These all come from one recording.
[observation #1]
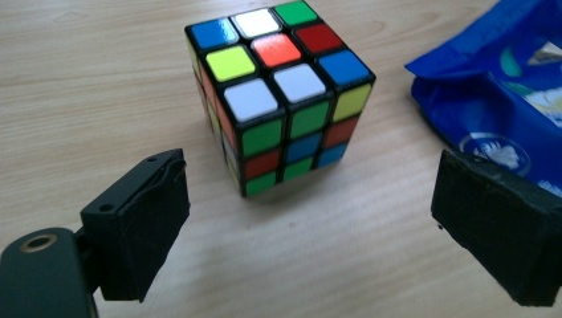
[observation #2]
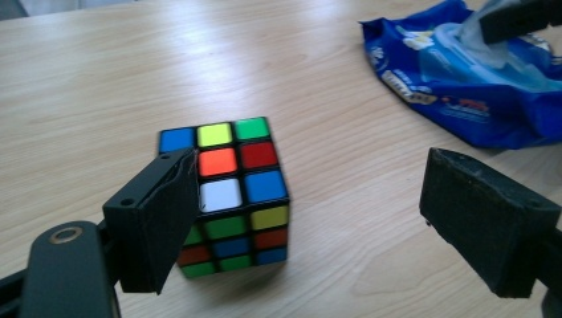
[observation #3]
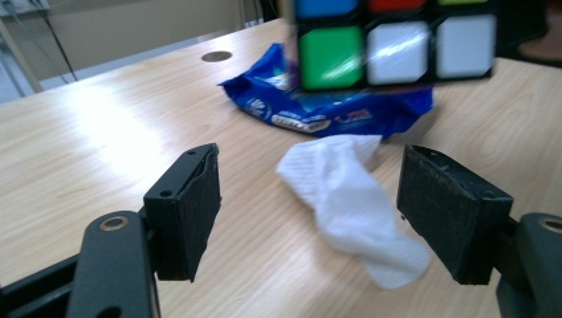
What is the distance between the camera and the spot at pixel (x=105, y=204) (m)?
0.219 m
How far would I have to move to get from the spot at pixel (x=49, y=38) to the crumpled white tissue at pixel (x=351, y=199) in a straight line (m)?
1.527 m
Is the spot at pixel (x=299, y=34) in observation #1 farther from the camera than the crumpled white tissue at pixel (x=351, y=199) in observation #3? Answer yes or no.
No
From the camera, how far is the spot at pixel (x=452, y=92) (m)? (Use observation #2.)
0.219 m
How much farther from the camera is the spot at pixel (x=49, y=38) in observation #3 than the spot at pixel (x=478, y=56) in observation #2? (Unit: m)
0.961 m
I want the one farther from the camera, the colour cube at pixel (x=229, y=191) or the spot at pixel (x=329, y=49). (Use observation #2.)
The spot at pixel (x=329, y=49)
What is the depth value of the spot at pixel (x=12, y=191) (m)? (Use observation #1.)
0.134 m
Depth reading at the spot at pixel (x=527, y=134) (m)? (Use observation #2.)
0.197 m
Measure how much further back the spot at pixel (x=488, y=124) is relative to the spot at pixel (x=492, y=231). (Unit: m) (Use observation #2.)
0.146 m
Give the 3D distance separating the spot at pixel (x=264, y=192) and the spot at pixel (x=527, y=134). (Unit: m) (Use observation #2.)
0.196 m
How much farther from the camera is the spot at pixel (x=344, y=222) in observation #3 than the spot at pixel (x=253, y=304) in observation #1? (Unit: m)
0.058 m
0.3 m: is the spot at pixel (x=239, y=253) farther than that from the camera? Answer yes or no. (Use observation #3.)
No
